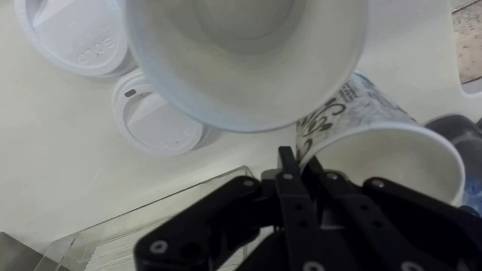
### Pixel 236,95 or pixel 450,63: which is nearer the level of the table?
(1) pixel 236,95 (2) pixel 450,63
2

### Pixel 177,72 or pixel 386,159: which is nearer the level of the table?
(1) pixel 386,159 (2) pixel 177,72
1

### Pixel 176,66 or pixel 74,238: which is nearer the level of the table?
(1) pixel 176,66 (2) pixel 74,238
2

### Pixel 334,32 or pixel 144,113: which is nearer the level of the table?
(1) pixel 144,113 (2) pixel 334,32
1

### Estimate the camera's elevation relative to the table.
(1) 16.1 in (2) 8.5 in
2

